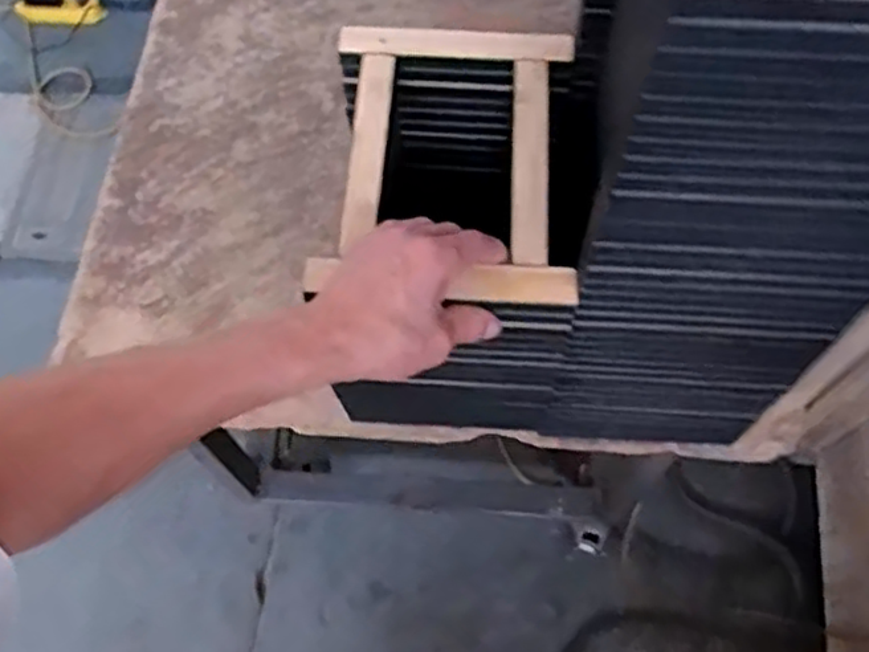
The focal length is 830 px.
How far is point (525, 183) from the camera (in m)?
0.581
